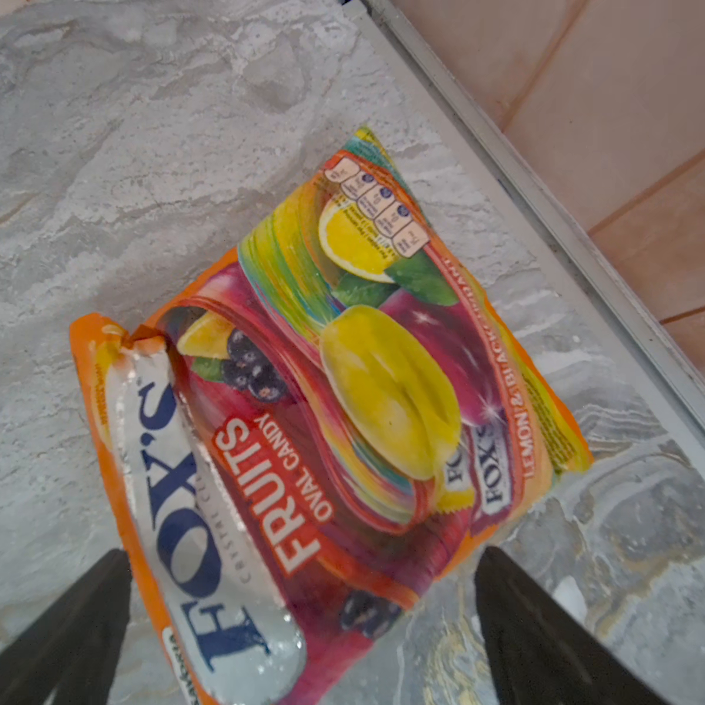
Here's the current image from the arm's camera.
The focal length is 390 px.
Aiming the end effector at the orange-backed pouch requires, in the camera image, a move up.
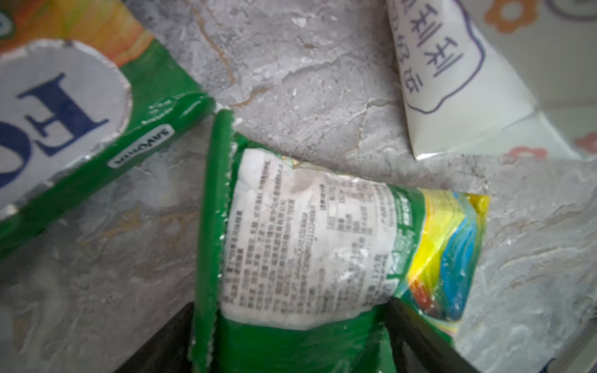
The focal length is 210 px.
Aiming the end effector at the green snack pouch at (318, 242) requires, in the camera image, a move up.
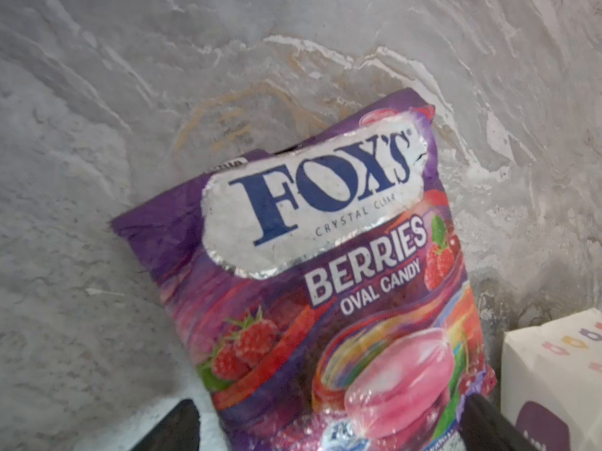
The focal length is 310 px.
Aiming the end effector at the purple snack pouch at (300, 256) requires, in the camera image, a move up.
